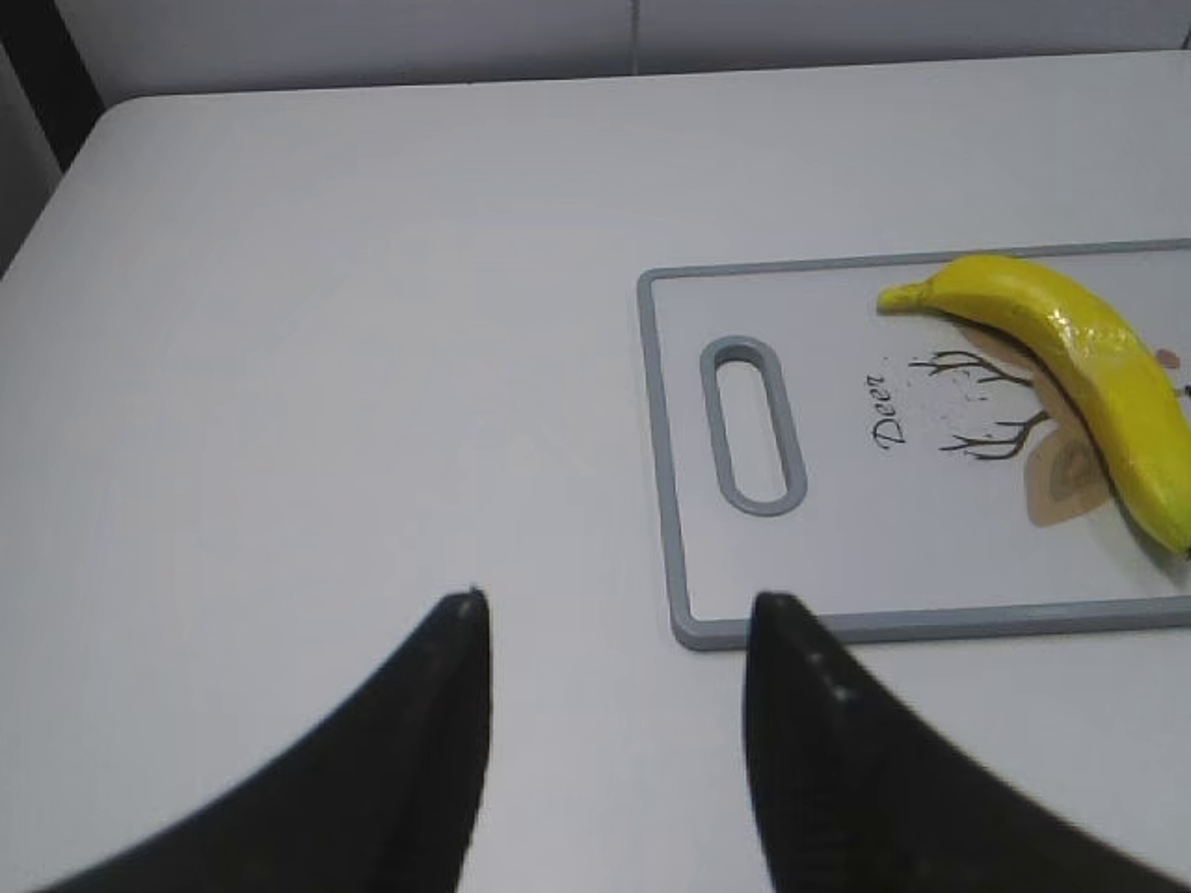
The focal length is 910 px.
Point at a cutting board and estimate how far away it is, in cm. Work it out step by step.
Pixel: (890, 469)
Edge pixels: (655, 462), (1088, 438)
Apparent size = √((1088 - 655)² + (462 - 438)²) = 434 px
Actual size ≈ 20.0 cm
Distance = focal length · actual size / apparent size = 910 · 20.0 / 434 = 41.9 cm
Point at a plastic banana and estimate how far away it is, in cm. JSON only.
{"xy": [1082, 339], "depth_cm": 42.8}
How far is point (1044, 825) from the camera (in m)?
0.070
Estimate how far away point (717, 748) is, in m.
0.346
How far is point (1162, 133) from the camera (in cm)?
58.5
